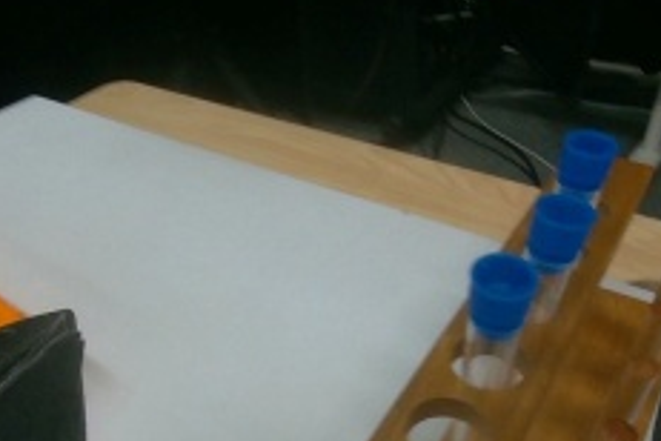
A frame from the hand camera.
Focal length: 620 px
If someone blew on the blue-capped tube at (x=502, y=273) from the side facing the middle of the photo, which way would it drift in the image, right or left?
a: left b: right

b: right

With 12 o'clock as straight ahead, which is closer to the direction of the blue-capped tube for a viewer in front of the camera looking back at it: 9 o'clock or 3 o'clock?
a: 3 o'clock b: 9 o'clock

b: 9 o'clock

